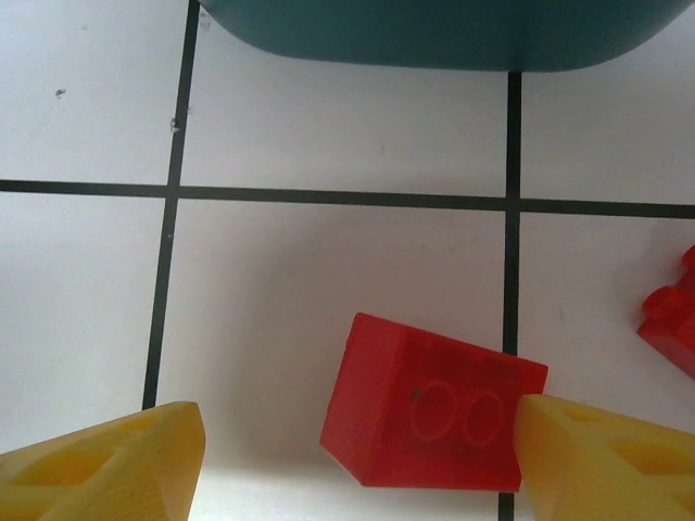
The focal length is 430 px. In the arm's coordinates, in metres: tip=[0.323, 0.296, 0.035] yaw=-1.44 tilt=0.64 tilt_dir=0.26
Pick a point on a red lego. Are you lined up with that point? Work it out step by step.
Red lego: pixel (434, 418)
Going straight down, the gripper lands at: (356, 423)
Gap right in the picture ≈ 0.016 m
Gap up in the picture ≈ 0.001 m
Picture right, in the arm's axes = (cos(yaw), sin(yaw)) = (cos(-1.44), sin(-1.44)) = (0.130, -0.991)
Picture up, in the arm's axes = (-sin(yaw), cos(yaw)) = (0.991, 0.130)
Move = gap right * picture right + gap up * picture up = 0.016 * (0.130, -0.991) + 0.001 * (0.991, 0.130) = (0.003, -0.016) m
Goal = tip + move = (0.323, 0.296) + (0.003, -0.016) = (0.326, 0.280) m
Length of the move = sqrt(0.003^2 + (-0.016)^2) = 0.016 m
Lined up (within 0.02 m)? 0.016 < 0.02, so yes
